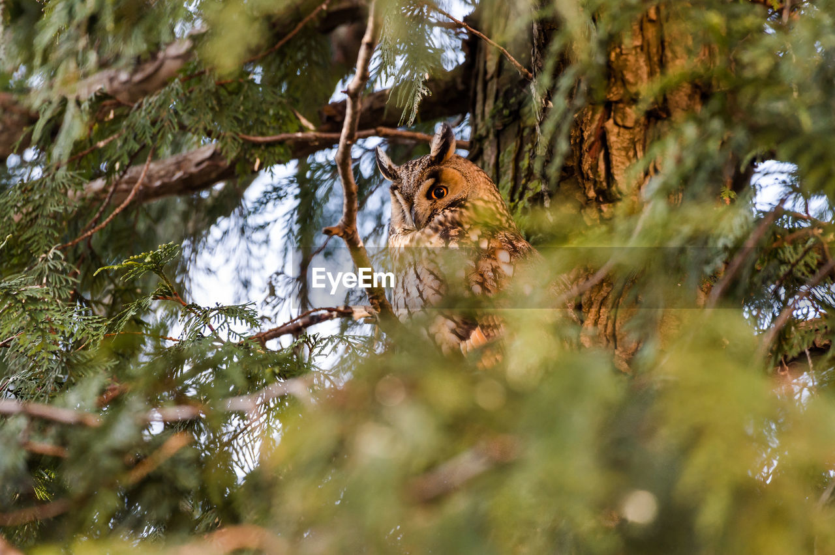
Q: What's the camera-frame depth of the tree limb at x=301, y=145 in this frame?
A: 105.1 centimeters
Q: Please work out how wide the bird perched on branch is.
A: 14.3 centimeters
